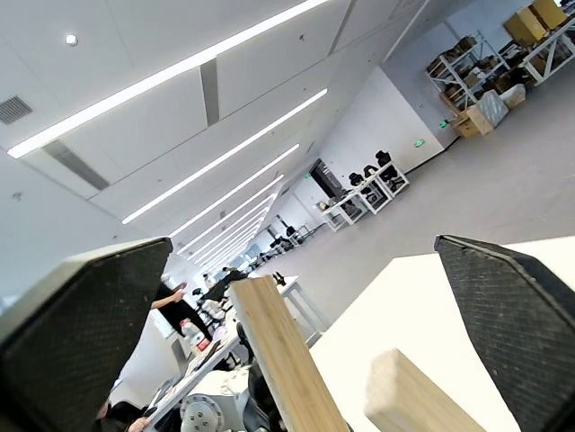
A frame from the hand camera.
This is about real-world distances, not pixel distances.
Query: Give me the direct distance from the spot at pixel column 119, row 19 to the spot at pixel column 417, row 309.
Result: 2192 mm
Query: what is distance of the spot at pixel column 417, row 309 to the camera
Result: 616 mm
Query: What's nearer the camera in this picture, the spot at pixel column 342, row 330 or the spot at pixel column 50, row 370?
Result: The spot at pixel column 50, row 370
